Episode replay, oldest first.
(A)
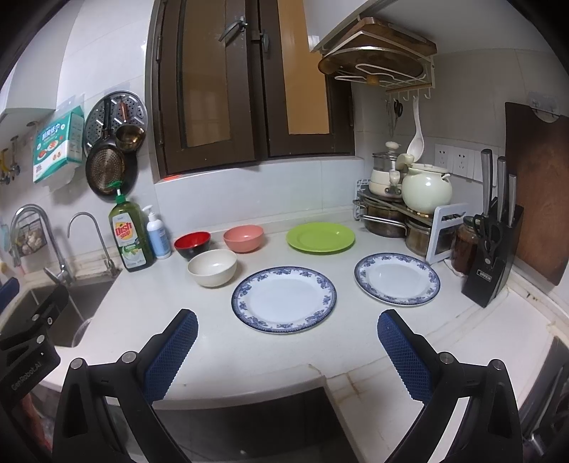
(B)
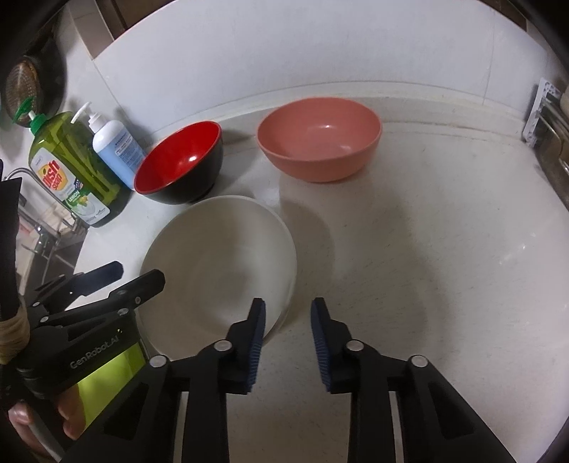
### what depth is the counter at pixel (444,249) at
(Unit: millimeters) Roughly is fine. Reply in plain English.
162 millimeters, roughly.

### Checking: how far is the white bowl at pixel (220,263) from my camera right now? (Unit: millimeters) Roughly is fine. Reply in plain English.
Looks like 200 millimeters.

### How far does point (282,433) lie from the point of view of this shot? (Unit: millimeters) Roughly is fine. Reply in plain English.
120 millimeters from the camera.

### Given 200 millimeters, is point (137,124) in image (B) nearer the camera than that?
no

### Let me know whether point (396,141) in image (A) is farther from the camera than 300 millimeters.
yes

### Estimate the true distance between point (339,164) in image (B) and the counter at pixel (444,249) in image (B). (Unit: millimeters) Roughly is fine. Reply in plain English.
Roughly 122 millimeters in a straight line.

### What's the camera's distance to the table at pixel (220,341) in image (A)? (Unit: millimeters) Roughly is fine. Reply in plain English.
Estimated at 358 millimeters.

